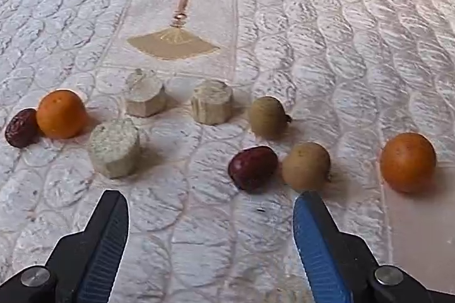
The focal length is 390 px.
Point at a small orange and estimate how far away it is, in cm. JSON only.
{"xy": [62, 117], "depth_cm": 22.9}
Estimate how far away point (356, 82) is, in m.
0.268
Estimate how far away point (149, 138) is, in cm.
23.9
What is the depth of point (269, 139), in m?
0.233
